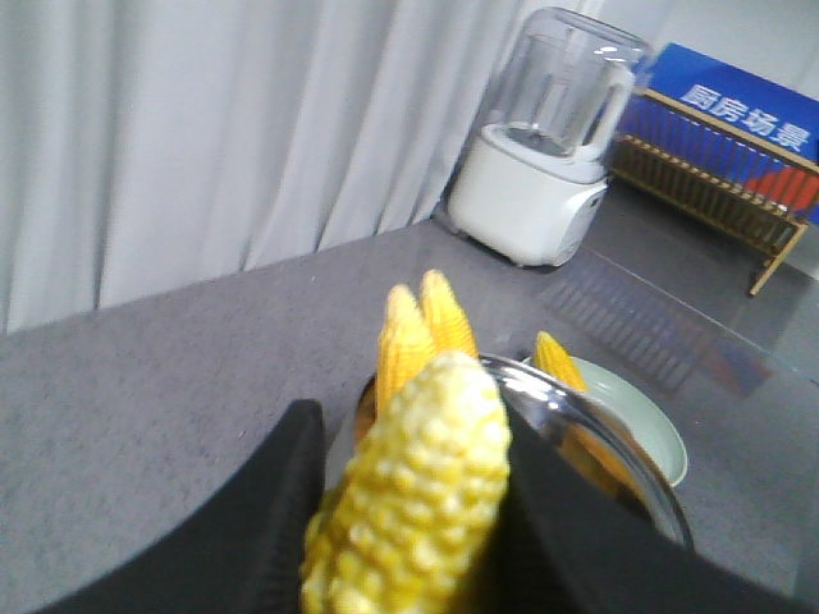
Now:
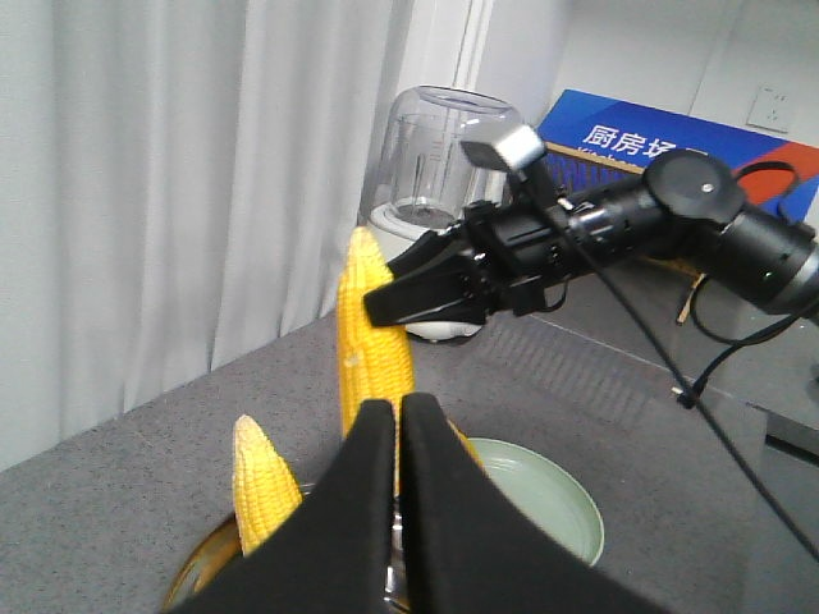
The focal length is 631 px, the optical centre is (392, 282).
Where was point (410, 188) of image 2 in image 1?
[527, 111]
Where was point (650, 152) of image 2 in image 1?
[750, 122]
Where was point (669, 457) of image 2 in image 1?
[739, 411]
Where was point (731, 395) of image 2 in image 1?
[798, 371]
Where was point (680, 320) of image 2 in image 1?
[752, 292]
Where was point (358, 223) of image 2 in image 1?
[467, 137]
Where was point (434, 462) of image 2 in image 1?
on the gripper
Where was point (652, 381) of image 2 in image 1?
[724, 343]
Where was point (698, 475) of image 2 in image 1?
[764, 431]
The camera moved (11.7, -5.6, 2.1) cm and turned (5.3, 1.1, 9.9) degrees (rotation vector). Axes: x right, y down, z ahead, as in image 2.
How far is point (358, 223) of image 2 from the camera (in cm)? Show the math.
Same point in image 1: (467, 137)
Lens distortion: small
With the camera's turn undone = (467, 137) rotated by (-5.3, -1.1, -9.9) degrees = (433, 188)
Shift in x = 433 − 358 = 75 px
Pixels from centre = 433 − 392 = 41 px
Depth = (focal length × move right − pixels from centre × move ahead) / shift = (631 × 11.7 − 41 × 2.1) / 75 = (7382.7 − 86.1) / 75 = 7296.6 / 75 = 97.3 cm
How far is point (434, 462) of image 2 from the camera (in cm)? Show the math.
Same point in image 1: it moves with the camera, so can't triangulate
Depth by eye ≈ 9.0 cm
